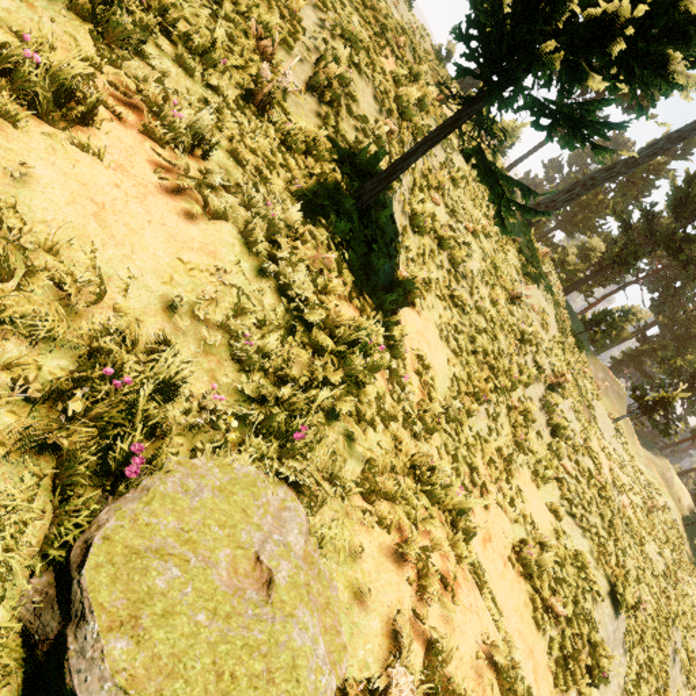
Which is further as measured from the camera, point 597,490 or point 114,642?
point 597,490

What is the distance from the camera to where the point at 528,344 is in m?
13.3

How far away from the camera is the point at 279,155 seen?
5264 millimetres

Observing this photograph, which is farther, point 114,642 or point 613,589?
point 613,589

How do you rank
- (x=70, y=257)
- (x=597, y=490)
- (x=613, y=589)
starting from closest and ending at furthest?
(x=70, y=257)
(x=613, y=589)
(x=597, y=490)

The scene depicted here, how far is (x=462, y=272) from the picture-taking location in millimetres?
11211

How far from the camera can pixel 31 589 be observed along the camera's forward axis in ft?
6.63

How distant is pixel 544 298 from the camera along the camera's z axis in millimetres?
15865

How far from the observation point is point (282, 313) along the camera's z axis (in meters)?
3.84

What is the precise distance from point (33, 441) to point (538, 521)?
10254mm

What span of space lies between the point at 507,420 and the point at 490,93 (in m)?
8.03

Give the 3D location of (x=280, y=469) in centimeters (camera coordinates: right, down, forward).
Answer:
(-45, 82, 303)

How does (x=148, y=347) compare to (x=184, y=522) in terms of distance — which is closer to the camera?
(x=184, y=522)

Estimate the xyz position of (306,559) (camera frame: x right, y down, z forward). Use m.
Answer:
(-0.25, 1.29, 2.73)

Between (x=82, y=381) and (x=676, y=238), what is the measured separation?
128ft

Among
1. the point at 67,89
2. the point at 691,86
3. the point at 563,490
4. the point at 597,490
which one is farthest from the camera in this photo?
the point at 597,490

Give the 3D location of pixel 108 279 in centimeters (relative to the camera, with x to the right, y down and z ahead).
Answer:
(-156, -45, 288)

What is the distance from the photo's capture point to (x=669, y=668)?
49.6 ft

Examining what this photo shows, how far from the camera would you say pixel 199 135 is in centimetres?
412

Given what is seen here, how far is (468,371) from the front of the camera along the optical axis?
985cm

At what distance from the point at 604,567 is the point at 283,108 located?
1182cm

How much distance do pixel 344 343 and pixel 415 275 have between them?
458 centimetres

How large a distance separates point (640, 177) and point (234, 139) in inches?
2662
